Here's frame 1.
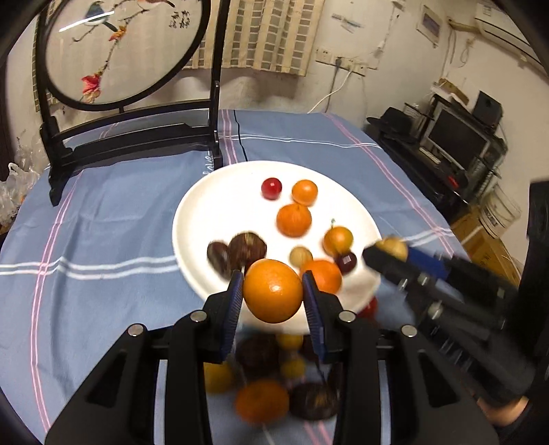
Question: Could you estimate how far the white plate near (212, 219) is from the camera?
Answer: 260 millimetres

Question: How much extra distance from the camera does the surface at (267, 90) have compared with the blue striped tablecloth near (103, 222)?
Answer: 685 millimetres

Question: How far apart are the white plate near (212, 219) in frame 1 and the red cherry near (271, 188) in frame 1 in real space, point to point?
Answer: 91 millimetres

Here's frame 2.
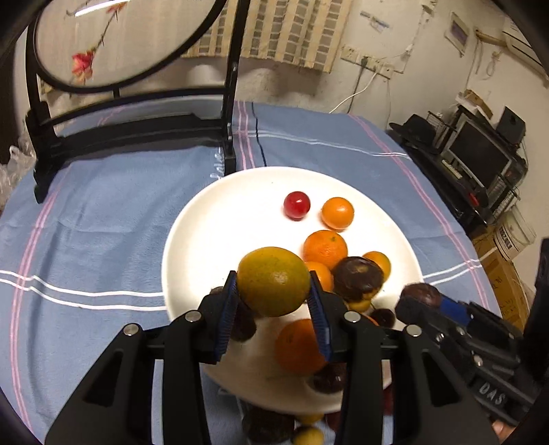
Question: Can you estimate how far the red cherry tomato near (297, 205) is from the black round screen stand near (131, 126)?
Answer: 271 millimetres

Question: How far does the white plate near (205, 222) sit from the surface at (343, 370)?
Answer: 173 millimetres

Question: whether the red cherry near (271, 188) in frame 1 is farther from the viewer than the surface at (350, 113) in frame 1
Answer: No

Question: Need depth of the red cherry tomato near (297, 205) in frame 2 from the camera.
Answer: 221 millimetres

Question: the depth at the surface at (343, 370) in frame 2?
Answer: 110 millimetres

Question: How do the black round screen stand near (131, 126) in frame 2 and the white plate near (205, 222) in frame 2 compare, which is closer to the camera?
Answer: The white plate

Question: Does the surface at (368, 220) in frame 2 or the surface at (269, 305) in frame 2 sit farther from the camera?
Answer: The surface at (368, 220) in frame 2

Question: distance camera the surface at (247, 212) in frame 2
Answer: 227 millimetres

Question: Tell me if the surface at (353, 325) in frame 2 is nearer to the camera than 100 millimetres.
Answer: Yes

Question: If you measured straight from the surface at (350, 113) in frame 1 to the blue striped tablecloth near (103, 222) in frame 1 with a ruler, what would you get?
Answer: 1315 millimetres

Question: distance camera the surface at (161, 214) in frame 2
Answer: 215 millimetres

